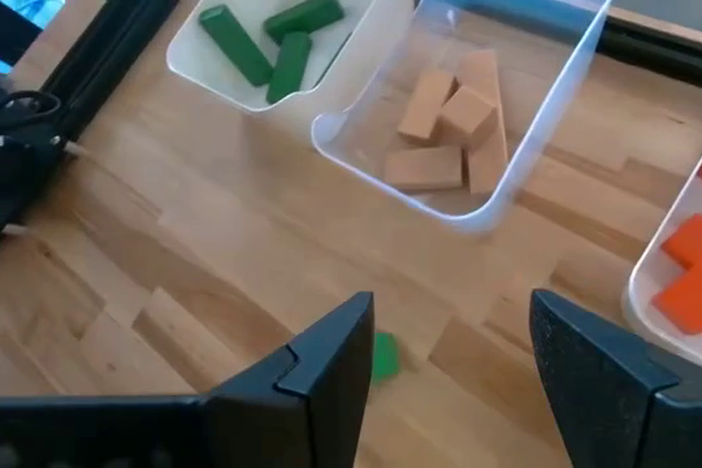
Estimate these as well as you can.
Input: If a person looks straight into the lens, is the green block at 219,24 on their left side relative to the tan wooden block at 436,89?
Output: no
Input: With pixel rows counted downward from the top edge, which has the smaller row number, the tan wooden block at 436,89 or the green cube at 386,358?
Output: the tan wooden block
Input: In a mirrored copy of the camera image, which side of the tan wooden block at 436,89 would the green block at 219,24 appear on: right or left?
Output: right
